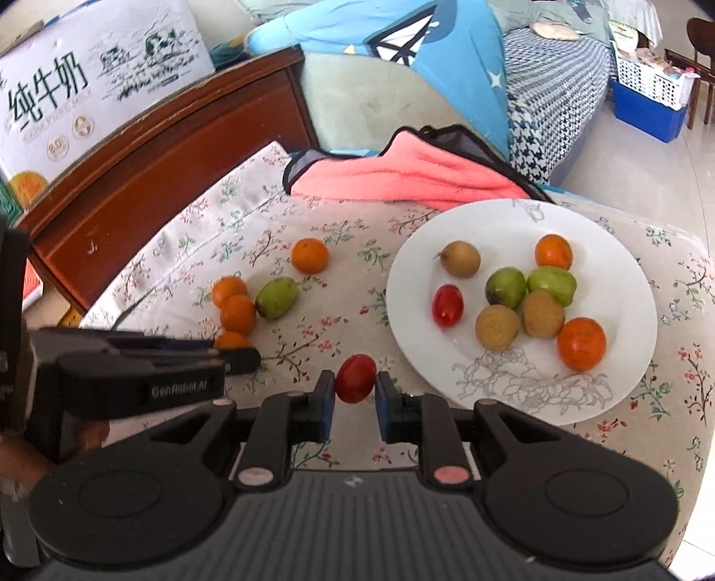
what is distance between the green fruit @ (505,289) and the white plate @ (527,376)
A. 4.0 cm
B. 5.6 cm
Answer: B
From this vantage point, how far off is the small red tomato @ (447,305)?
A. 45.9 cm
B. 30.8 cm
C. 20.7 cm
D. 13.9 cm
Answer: C
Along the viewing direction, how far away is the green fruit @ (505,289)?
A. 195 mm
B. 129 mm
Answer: A
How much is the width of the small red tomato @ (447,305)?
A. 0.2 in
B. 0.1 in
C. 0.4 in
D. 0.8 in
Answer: D
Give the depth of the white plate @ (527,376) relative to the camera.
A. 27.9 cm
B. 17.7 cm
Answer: B
